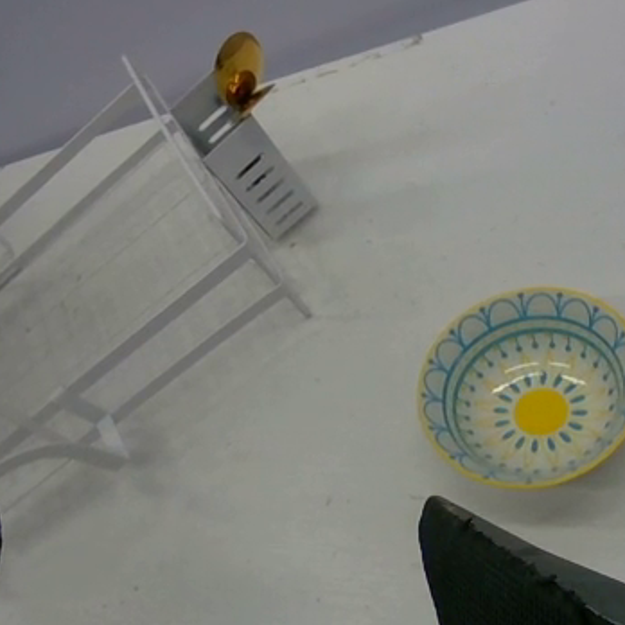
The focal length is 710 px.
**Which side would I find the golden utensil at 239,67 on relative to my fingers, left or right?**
right

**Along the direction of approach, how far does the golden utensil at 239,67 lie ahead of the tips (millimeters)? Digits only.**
368

